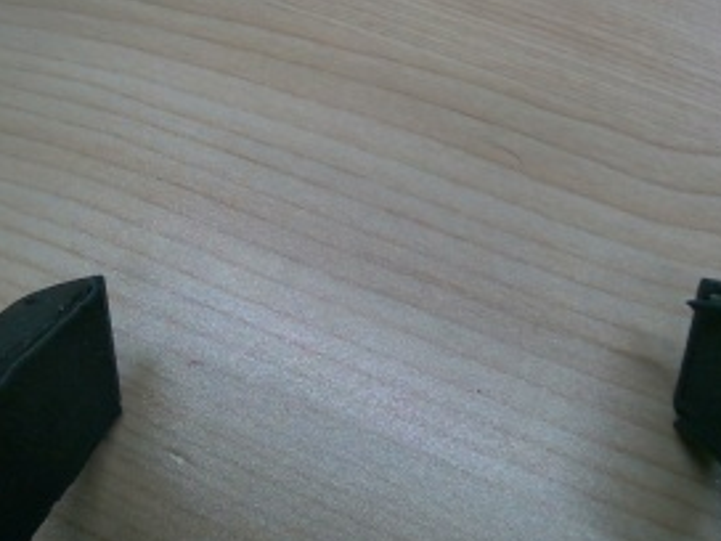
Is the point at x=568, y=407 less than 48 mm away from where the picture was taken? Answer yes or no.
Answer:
no
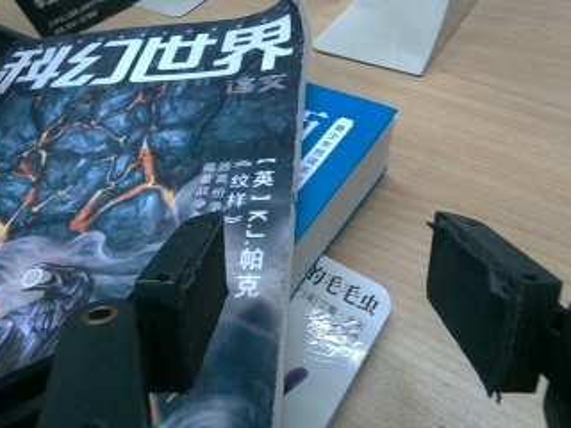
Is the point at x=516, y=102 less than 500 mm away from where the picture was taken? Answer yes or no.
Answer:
yes
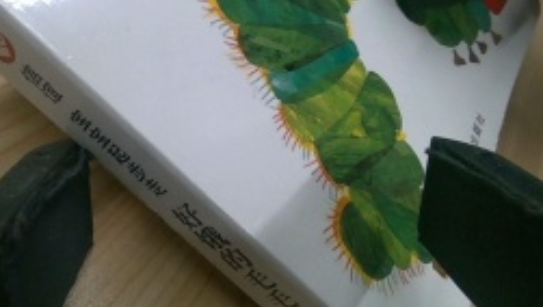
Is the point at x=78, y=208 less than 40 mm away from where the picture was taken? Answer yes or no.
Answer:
no
